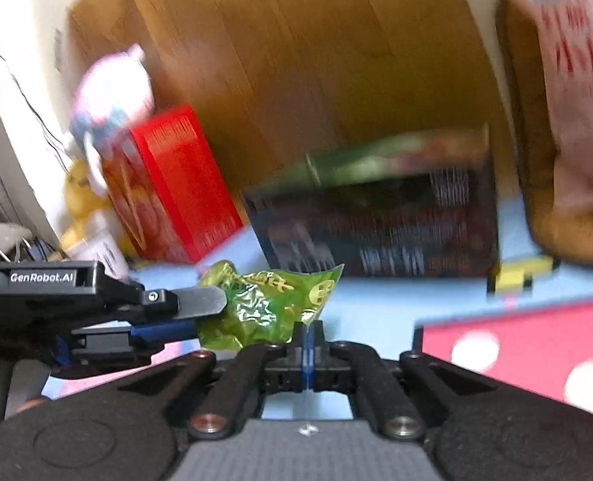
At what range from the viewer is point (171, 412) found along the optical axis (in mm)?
60

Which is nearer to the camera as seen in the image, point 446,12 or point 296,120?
point 446,12

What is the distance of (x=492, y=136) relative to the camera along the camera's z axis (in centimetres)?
28.5

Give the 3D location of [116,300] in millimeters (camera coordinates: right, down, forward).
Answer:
(-80, 26, 127)

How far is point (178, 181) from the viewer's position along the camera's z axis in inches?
15.40

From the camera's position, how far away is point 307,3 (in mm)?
282

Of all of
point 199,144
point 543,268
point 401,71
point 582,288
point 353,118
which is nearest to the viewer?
point 582,288

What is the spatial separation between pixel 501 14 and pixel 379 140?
0.20 metres

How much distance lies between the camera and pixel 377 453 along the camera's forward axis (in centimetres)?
4.7

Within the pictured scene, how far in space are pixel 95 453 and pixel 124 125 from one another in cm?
46.4

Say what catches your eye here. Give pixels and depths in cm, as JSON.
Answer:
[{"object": "green snack packet", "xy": [266, 310], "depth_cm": 15.0}, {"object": "cartoon mat", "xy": [384, 304], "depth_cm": 21.9}, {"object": "dark open box", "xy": [380, 233], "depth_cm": 22.6}]

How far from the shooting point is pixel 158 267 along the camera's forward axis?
0.47 m

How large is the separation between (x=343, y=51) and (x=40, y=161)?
80.0cm

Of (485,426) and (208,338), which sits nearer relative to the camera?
(485,426)

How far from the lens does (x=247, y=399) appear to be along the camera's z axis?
0.217 feet

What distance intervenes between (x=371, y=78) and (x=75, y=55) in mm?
622

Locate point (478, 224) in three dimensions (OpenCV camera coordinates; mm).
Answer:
(114, -11, 184)

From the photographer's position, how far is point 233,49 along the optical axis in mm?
357
